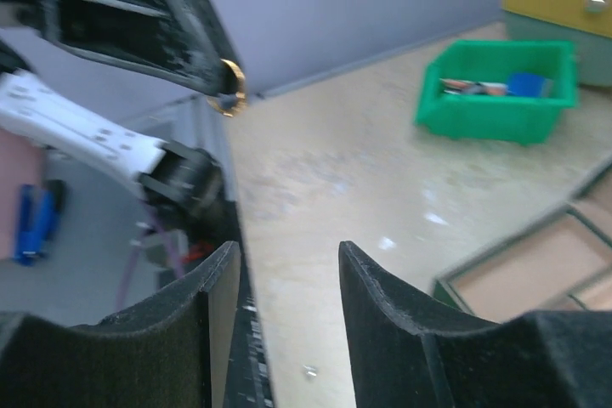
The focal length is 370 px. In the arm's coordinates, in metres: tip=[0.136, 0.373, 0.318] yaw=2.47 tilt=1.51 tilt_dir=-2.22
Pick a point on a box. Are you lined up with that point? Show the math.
Box: at (567, 265)
Spot straight below the gripper: (358, 382)
Error right in the picture ≈ 0.222 m
Error up in the picture ≈ 0.092 m
Picture right, in the arm's axes = (cos(yaw), sin(yaw)) = (cos(2.47), sin(2.47)) = (-0.783, 0.622)
Picture up, in the arm's axes = (-sin(yaw), cos(yaw)) = (-0.622, -0.783)
Move = error right × picture right + error up × picture up = 0.222 × (-0.783, 0.622) + 0.092 × (-0.622, -0.783) = (-0.231, 0.066) m
Target = tip + move = (0.136, 0.373) + (-0.231, 0.066) = (-0.095, 0.439) m
Length of the move = √((-0.231)² + 0.066²) = 0.240 m
Lined up (within 0.02 m)? 0.240 ≥ 0.02, so no
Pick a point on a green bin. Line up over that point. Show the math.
Green bin: at (517, 119)
Spot straight below the gripper: (358, 382)
Error right in the picture ≈ 0.233 m
Error up in the picture ≈ 0.286 m
Picture right, in the arm's axes = (cos(yaw), sin(yaw)) = (cos(2.47), sin(2.47)) = (-0.783, 0.622)
Picture up, in the arm's axes = (-sin(yaw), cos(yaw)) = (-0.622, -0.783)
Move = error right × picture right + error up × picture up = 0.233 × (-0.783, 0.622) + 0.286 × (-0.622, -0.783) = (-0.360, -0.079) m
Target = tip + move = (0.136, 0.373) + (-0.360, -0.079) = (-0.224, 0.294) m
Length of the move = √((-0.360)² + (-0.079)²) = 0.369 m
Lined up to begin with (within 0.02 m)? 0.369 ≥ 0.02, so no
